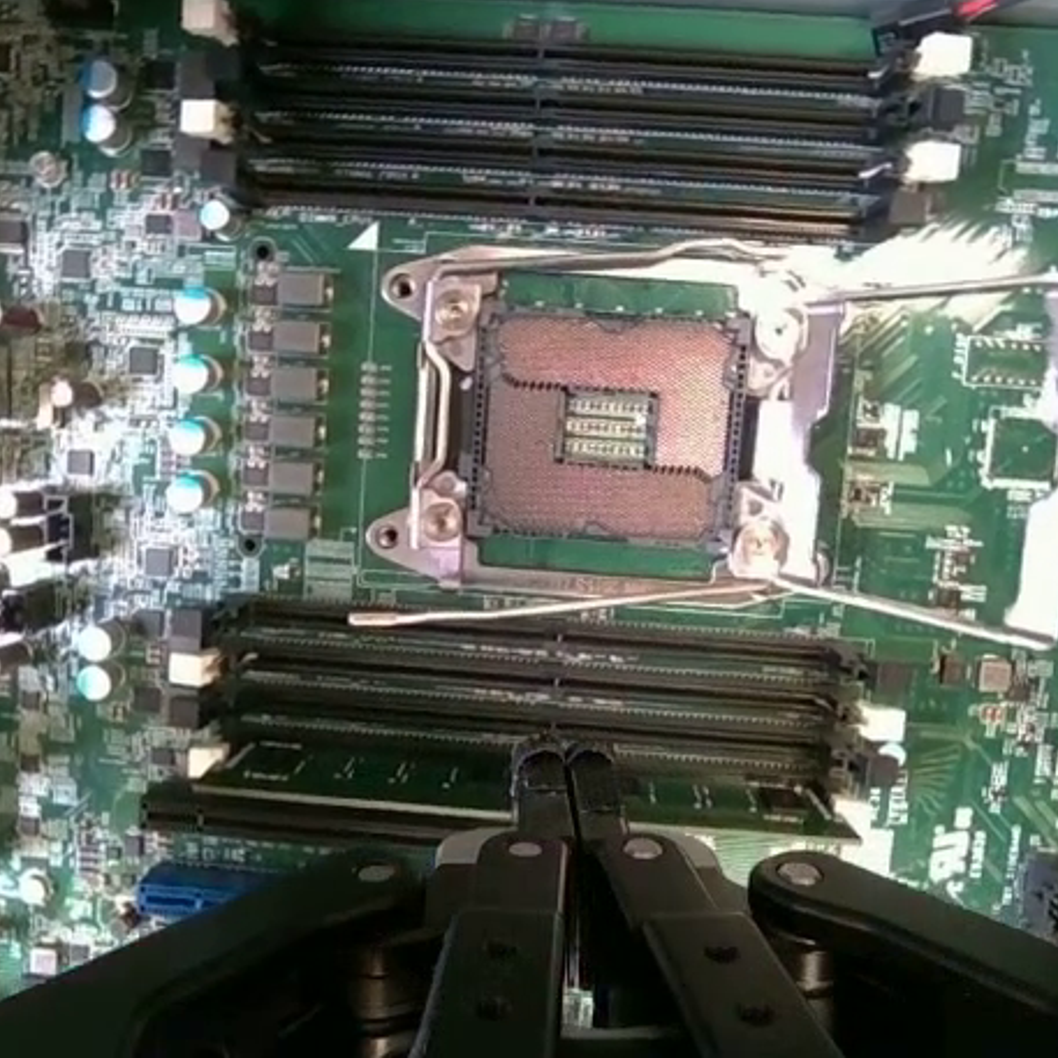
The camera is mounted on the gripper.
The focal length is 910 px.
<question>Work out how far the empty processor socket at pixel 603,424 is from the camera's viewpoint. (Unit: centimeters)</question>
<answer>20.2 cm.</answer>
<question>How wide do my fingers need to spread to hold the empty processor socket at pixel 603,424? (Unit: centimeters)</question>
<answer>That'd be about 5.7 cm.</answer>
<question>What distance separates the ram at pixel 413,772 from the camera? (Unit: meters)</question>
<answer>0.198 m or so.</answer>
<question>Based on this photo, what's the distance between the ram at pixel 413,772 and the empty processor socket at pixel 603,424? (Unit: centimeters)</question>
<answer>roughly 8.7 cm</answer>
